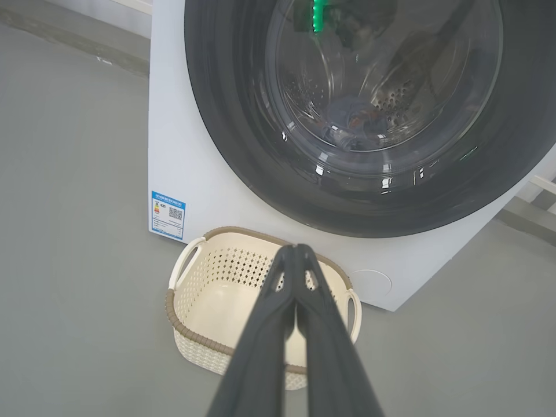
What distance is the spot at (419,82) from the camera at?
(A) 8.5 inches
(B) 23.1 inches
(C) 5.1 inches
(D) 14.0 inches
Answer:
D
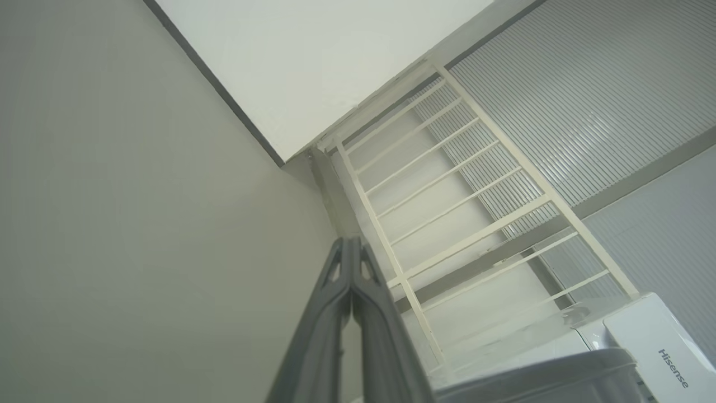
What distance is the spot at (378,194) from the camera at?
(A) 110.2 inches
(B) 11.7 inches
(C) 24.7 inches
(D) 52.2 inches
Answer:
D
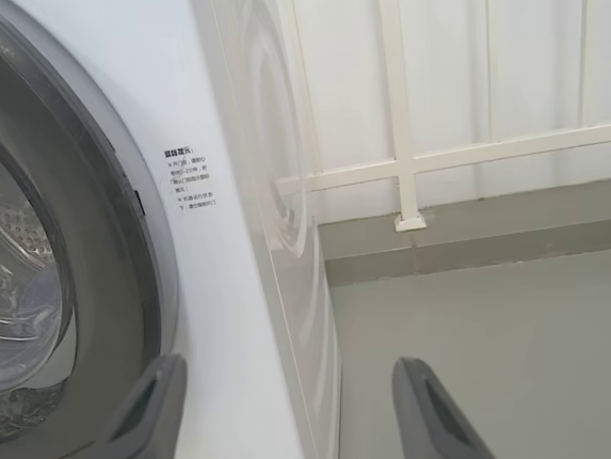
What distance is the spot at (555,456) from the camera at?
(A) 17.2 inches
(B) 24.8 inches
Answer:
B
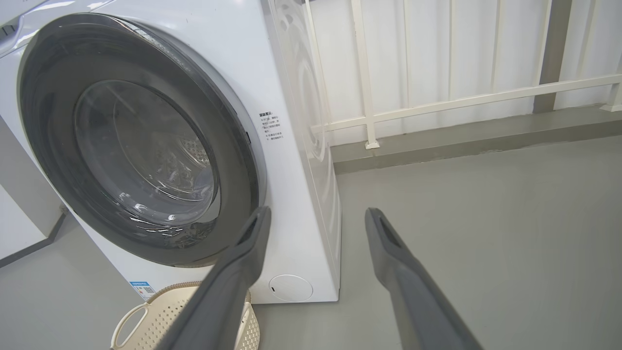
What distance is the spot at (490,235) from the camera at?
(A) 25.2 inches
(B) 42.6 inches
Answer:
A
